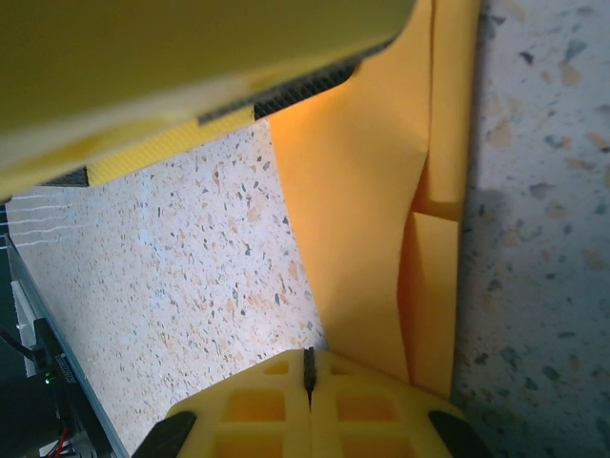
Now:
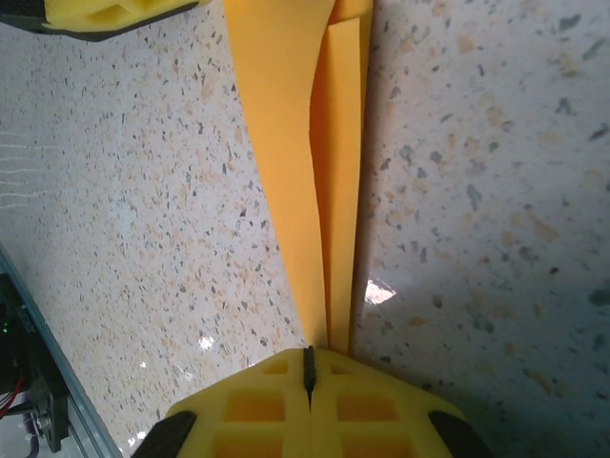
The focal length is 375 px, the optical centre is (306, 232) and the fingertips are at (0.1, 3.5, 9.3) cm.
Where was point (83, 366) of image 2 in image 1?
[125, 430]
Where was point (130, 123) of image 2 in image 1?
[166, 217]
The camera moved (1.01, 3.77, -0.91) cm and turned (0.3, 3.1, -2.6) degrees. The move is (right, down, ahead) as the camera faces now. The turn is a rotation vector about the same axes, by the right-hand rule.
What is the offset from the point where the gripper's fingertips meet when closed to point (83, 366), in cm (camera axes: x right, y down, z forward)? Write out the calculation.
In image 1: (125, 430)
Lens distortion: small
Without the rotation = (125, 430) rotated by (-0.3, -3.1, 2.6) degrees = (89, 429)
Disparity in y = 429 − 366 = 63 px
Pixels from centre = 429 − 232 = 197 px
Depth = (focal length × move down − pixels from centre × move ahead) / disparity = (375 × 3.77 − 197 × (-0.91)) / 63 = (1413.75 − (-179.27)) / 63 = 1593.02 / 63 = 25.3 cm
Right of the camera ≈ -15.3 cm
Down from the camera ≈ 9.1 cm
From the fingertips = (right, down, depth) − fingertips = (-15.3, 9.1, 25.3) − (0.1, 3.5, 9.3) = (-15.4, 5.6, 16.0) cm
Between the fingers? no
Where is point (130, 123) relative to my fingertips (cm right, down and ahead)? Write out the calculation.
In image 1: (166, 217)
Lens distortion: small
Without the rotation = (166, 217) rotated by (-0.3, -3.1, 2.6) degrees = (143, 212)
Disparity in y = 212 − 123 = 89 px
Pixels from centre = 212 − 232 = -20 px
Depth = (focal length × move down − pixels from centre × move ahead) / disparity = (375 × 3.77 − (-20) × (-0.91)) / 89 = (1413.75 − 18.2) / 89 = 1395.55 / 89 = 15.7 cm
Right of the camera = (x − centre x) × depth / focal length = (130 − 306) × 15.7 / 375 = -7.4 cm
Down from the camera = (y − centre y) × depth / focal length = (123 − 232) × 15.7 / 375 = -4.6 cm
From the fingertips = (right, down, depth) − fingertips = (-7.4, -4.6, 15.7) − (0.1, 3.5, 9.3) = (-7.5, -8.1, 6.4) cm
Between the fingers? no
